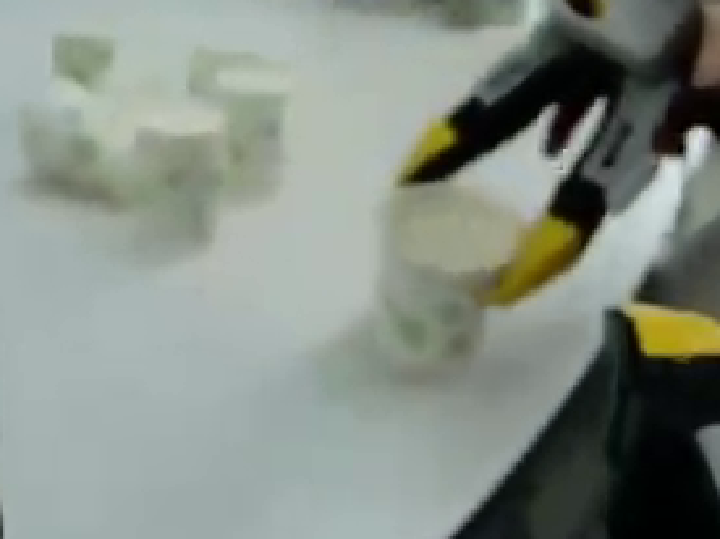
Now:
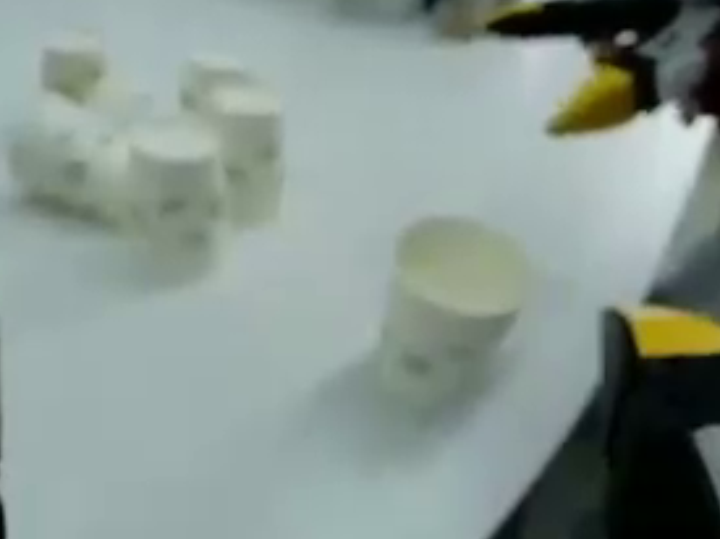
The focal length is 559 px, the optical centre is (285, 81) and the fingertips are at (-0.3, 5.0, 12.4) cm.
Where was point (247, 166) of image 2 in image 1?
[250, 143]
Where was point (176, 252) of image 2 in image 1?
[180, 226]
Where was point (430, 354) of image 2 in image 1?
[426, 318]
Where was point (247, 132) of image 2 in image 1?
[251, 111]
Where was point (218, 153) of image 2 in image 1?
[222, 132]
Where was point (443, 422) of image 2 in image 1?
[439, 384]
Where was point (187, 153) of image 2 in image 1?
[192, 132]
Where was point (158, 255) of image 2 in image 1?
[162, 228]
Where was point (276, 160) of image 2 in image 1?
[278, 137]
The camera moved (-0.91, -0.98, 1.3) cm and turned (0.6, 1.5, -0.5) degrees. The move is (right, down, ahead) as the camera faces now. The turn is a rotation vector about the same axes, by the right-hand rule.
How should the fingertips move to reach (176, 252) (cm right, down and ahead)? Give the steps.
Same point in image 1: (180, 226)
Lens distortion: too large to triangulate
Depth ≈ 30.7 cm
Right of the camera ≈ -6.3 cm
Down from the camera ≈ 9.9 cm
Offset = (right, down, depth) − fingertips = (-6.3, 9.9, 30.7) − (-0.3, 5.0, 12.4) = (-6.0, 4.9, 18.3) cm
Between the fingers? no
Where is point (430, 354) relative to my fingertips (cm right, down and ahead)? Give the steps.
Same point in image 1: (426, 318)
Lens distortion: too large to triangulate
Depth ≈ 22.8 cm
Right of the camera ≈ 6.6 cm
Down from the camera ≈ 12.5 cm
Offset = (right, down, depth) − fingertips = (6.6, 12.5, 22.8) − (-0.3, 5.0, 12.4) = (6.9, 7.5, 10.4) cm
Between the fingers? no
